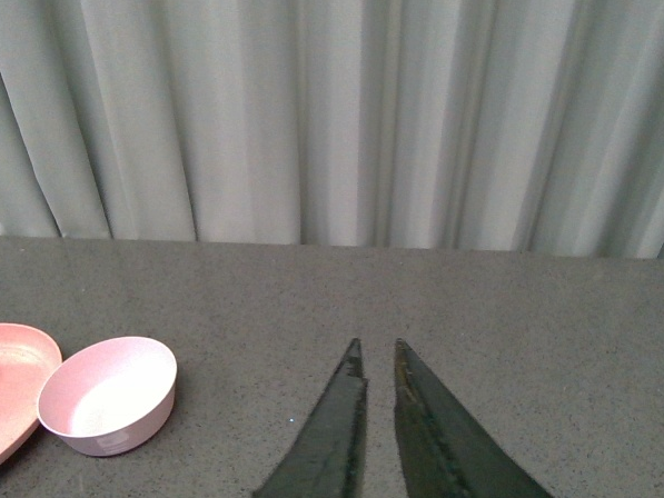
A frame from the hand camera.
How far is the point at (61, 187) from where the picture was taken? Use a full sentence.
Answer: The point at (61, 187) sits 678 millimeters from the camera.
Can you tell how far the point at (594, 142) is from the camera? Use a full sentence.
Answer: The point at (594, 142) is at a depth of 642 millimeters.
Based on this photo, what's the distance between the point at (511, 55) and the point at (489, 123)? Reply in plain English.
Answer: Straight-line distance, the point at (511, 55) to the point at (489, 123): 98 millimeters.
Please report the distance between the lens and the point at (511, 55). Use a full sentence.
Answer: The distance from the camera to the point at (511, 55) is 600 millimeters.
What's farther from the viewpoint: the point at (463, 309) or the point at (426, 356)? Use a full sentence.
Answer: Of the point at (463, 309) and the point at (426, 356), the camera is farther from the point at (463, 309).
